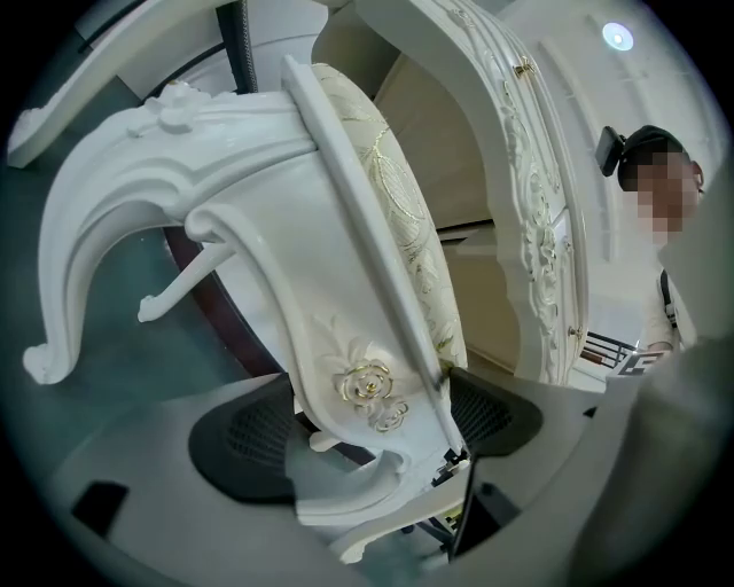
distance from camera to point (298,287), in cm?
~5.9 cm.
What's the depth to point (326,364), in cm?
~6.6 cm.
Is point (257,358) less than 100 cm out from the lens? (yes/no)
Yes.
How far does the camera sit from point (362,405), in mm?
~72 mm.
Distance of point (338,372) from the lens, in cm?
~6.8 cm.
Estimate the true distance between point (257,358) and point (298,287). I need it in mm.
~537 mm.
